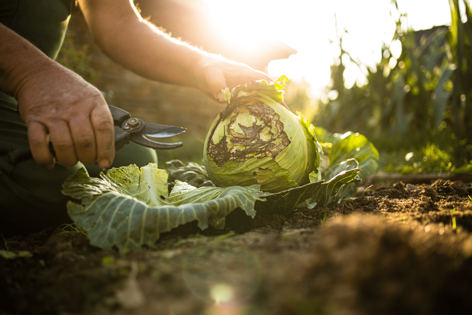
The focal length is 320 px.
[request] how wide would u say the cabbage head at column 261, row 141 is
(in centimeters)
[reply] My estimate is 15.2 centimeters.
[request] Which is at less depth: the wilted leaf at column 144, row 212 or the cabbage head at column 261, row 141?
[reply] Going with the wilted leaf.
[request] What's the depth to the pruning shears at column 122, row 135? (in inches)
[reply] Roughly 12.8 inches from the viewpoint.
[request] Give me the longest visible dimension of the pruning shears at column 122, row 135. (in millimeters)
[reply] 190 millimeters or so.
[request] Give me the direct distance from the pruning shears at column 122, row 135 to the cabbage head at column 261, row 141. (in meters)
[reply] About 0.167 meters apart.
